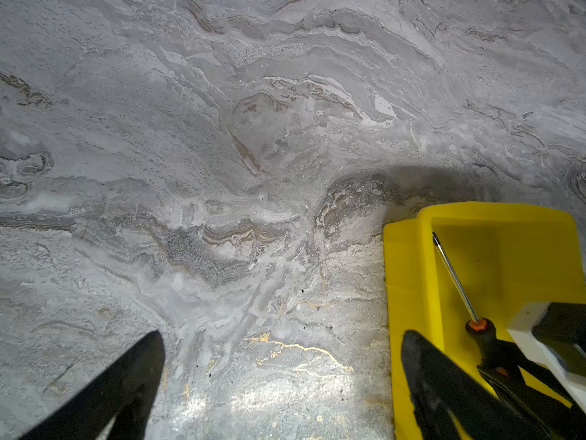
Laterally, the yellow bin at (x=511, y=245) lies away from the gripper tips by 281 millimeters right.
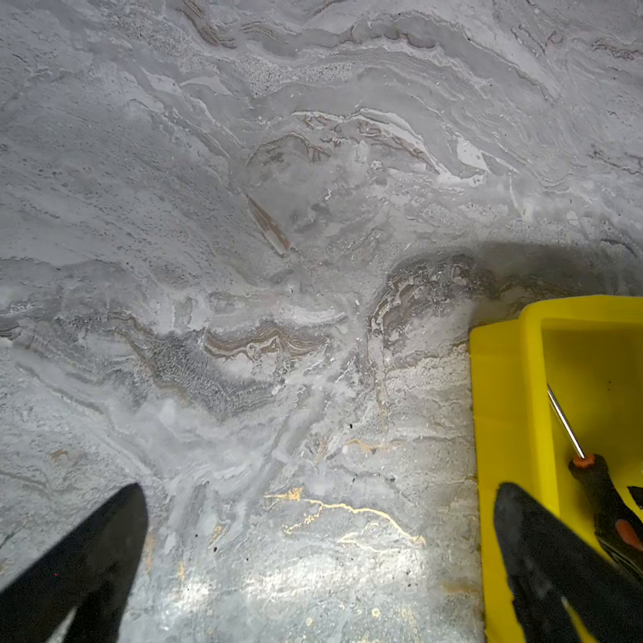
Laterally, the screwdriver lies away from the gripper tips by 214 millimeters right.
